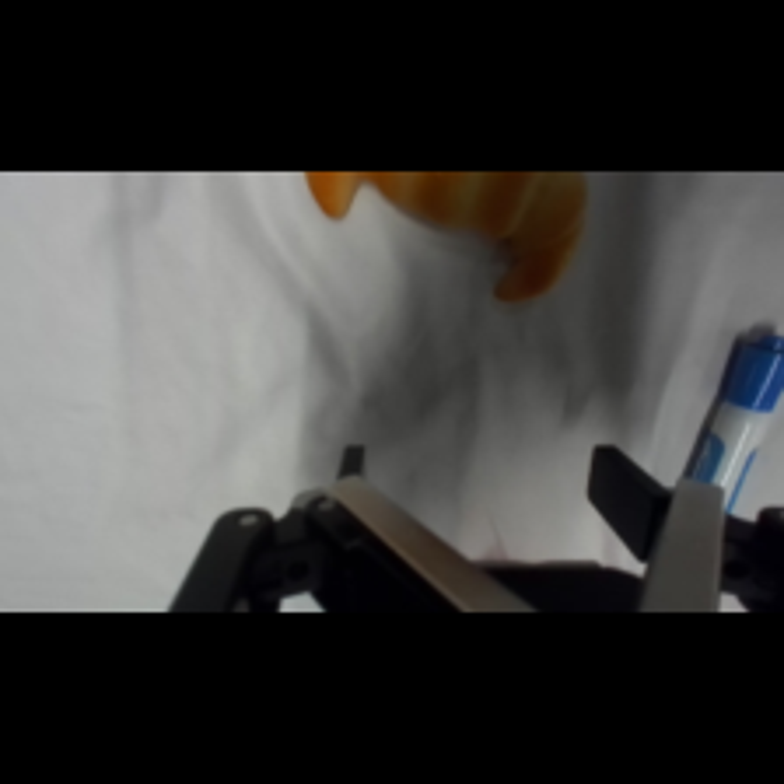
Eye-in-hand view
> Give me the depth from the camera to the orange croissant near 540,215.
about 6.1 inches
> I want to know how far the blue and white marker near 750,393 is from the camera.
about 7.0 inches
